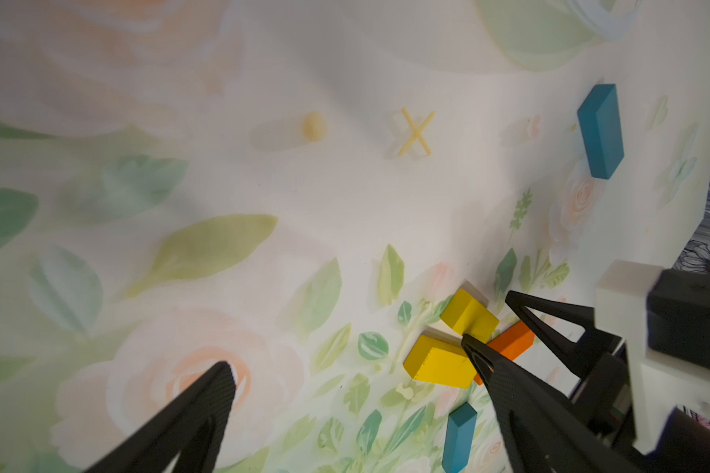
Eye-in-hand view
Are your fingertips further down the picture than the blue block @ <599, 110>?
yes
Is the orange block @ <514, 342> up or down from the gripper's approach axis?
down
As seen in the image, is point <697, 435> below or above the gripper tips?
below
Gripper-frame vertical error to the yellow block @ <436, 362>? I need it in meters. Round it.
down: 0.10 m
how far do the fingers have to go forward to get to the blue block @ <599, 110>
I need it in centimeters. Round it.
18 cm
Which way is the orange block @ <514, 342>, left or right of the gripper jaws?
right
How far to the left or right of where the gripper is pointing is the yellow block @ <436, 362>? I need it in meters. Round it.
right: 0.06 m
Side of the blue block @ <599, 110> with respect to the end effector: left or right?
right
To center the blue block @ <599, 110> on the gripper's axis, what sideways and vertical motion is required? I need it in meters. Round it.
right: 0.20 m, then up: 0.07 m
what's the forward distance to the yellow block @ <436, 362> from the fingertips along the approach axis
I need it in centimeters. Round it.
9 cm
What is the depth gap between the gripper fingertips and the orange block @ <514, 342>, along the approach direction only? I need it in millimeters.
137 mm
